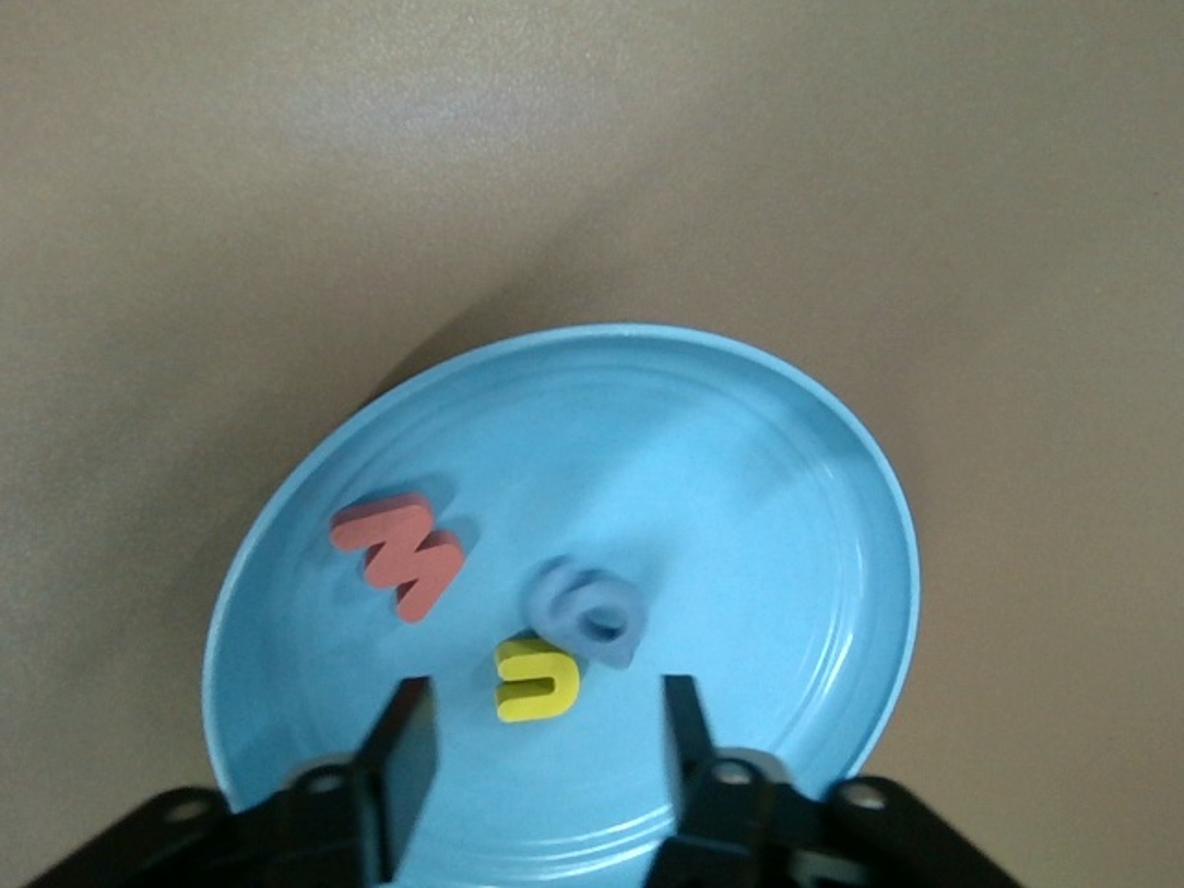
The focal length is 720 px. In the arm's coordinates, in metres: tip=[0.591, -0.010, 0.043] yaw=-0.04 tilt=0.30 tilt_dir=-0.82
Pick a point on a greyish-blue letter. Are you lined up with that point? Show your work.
Greyish-blue letter: pixel (587, 607)
Spot straight below the gripper: (522, 608)
Offset right in the image ≈ 0.018 m
Offset up in the image ≈ -0.001 m
Image right, in the arm's axes = (cos(yaw), sin(yaw)) = (cos(-0.04), sin(-0.04)) = (0.999, -0.040)
Image up, in the arm's axes = (-sin(yaw), cos(yaw)) = (0.040, 0.999)
Move = offset right × image right + offset up × image up = 0.018 × (0.999, -0.040) + (-0.001) × (0.040, 0.999) = (0.018, -0.002) m
New position = tip + move = (0.591, -0.010) + (0.018, -0.002) = (0.609, -0.012) m
Distance to move = √(0.018² + (-0.002)²) = 0.018 m
Lined up (within 0.02 m)? 0.018 < 0.02, so yes
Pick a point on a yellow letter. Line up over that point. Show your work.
Yellow letter: pixel (537, 681)
Spot straight below the gripper: (522, 608)
Offset right in the image ≈ 0.003 m
Offset up in the image ≈ -0.023 m
Image right, in the arm's axes = (cos(yaw), sin(yaw)) = (cos(-0.04), sin(-0.04)) = (0.999, -0.040)
Image up, in the arm's axes = (-sin(yaw), cos(yaw)) = (0.040, 0.999)
Move = offset right × image right + offset up × image up = 0.003 × (0.999, -0.040) + (-0.023) × (0.040, 0.999) = (0.002, -0.023) m
New position = tip + move = (0.591, -0.010) + (0.002, -0.023) = (0.593, -0.033) m
Distance to move = √(0.002² + (-0.023)²) = 0.023 m
Lined up already (within 0.02 m)? 0.023 ≥ 0.02, so no
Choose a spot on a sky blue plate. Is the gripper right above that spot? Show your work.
Sky blue plate: pixel (798, 480)
Spot straight below the gripper: (522, 608)
Offset right in the image ≈ 0.080 m
Offset up in the image ≈ 0.033 m
Image right, in the arm's axes = (cos(yaw), sin(yaw)) = (cos(-0.04), sin(-0.04)) = (0.999, -0.040)
Image up, in the arm's axes = (-sin(yaw), cos(yaw)) = (0.040, 0.999)
Move = offset right × image right + offset up × image up = 0.080 × (0.999, -0.040) + 0.033 × (0.040, 0.999) = (0.081, 0.030) m
New position = tip + move = (0.591, -0.010) + (0.081, 0.030) = (0.672, 0.020) m
Distance to move = √(0.081² + 0.030²) = 0.086 m
Lined up (within 0.02 m)? 0.086 ≥ 0.02, so no
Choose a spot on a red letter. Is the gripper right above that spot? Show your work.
Red letter: pixel (400, 554)
Spot straight below the gripper: (522, 608)
Offset right in the image ≈ -0.032 m
Offset up in the image ≈ 0.025 m
Image right, in the arm's axes = (cos(yaw), sin(yaw)) = (cos(-0.04), sin(-0.04)) = (0.999, -0.040)
Image up, in the arm's axes = (-sin(yaw), cos(yaw)) = (0.040, 0.999)
Move = offset right × image right + offset up × image up = -0.032 × (0.999, -0.040) + 0.025 × (0.040, 0.999) = (-0.031, 0.026) m
New position = tip + move = (0.591, -0.010) + (-0.031, 0.026) = (0.560, 0.016) m
Distance to move = √((-0.031)² + 0.026²) = 0.040 m
Lined up (within 0.02 m)? 0.040 ≥ 0.02, so no
